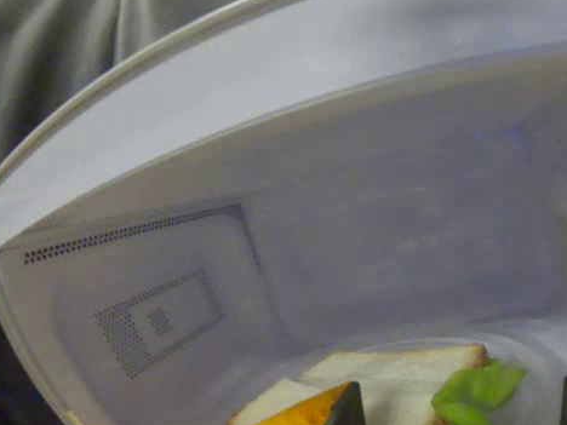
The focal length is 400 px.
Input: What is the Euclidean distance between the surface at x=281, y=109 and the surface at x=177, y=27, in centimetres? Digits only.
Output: 78.4
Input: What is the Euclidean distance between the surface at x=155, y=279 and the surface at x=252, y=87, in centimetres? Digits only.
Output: 21.7
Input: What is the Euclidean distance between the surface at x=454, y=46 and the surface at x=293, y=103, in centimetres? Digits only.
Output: 3.5
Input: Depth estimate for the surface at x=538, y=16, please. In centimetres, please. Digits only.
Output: 5.1
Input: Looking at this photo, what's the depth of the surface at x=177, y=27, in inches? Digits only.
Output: 27.8
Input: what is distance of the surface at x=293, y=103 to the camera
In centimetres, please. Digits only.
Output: 7.9
